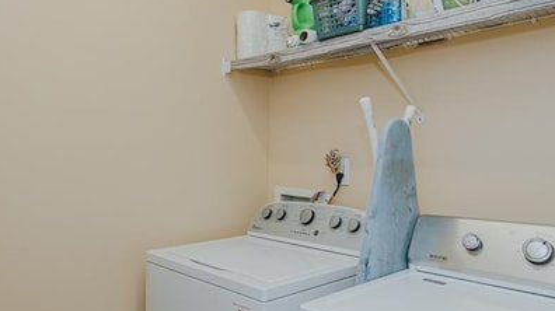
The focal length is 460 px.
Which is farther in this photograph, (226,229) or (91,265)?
(226,229)

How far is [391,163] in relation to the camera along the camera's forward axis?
1363mm

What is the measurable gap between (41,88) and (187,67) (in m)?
0.59

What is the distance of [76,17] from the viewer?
1.67 meters

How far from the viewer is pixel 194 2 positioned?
79.3 inches

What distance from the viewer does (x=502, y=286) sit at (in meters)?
1.22

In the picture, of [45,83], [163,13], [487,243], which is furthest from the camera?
[163,13]

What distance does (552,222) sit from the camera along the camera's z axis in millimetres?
1392

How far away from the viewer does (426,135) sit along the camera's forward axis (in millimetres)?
1710

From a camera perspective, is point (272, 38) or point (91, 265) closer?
point (91, 265)

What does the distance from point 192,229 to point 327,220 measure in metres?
0.61

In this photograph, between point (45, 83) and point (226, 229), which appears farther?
point (226, 229)

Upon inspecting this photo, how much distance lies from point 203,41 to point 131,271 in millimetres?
1014

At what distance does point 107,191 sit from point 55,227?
0.71 feet

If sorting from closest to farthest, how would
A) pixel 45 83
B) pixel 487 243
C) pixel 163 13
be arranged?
pixel 487 243, pixel 45 83, pixel 163 13

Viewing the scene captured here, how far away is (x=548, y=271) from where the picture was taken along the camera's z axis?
1.16 m

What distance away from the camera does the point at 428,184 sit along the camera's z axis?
170cm

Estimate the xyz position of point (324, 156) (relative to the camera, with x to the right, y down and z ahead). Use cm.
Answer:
(21, 0, 206)

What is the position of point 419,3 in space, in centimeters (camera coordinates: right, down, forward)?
(54, -58, 174)

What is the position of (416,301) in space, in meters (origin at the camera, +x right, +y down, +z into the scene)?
(0.34, 0.36, 1.13)

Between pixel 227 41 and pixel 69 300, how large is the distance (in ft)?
4.12

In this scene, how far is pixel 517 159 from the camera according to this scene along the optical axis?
58.1 inches

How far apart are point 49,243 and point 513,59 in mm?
1689
